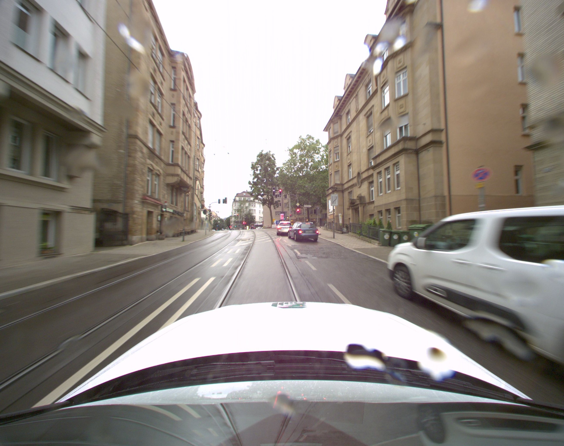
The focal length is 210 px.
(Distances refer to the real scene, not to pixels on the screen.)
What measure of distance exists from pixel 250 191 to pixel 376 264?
197ft

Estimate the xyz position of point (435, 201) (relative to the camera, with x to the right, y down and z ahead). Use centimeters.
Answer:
(905, -118, 1279)

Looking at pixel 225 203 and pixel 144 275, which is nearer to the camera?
pixel 144 275

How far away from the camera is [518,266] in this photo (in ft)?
7.71

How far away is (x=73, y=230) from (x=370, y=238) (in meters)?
16.0

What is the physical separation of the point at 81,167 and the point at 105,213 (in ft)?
17.8

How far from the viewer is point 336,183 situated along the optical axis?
28458 mm

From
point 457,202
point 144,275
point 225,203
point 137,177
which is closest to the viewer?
point 144,275

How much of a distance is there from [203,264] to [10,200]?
21.3 ft

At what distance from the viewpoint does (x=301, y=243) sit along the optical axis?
47.0ft

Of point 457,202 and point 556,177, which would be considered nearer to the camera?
point 556,177

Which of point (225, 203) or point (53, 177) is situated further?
point (225, 203)

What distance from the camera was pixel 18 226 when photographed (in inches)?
281

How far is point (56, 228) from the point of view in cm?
868

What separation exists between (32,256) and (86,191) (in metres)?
3.54

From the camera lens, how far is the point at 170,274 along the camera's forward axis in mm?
6148

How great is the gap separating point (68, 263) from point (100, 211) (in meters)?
7.16

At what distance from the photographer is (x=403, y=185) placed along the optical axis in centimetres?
1420

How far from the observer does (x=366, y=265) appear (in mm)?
7474

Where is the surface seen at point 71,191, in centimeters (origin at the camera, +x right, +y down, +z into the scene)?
(-931, -129, 915)

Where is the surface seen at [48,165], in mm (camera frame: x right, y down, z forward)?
(-9831, -2292, 8733)

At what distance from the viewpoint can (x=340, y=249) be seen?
11766mm

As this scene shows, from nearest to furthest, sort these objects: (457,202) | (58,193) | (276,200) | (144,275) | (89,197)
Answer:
(144,275) → (58,193) → (89,197) → (457,202) → (276,200)
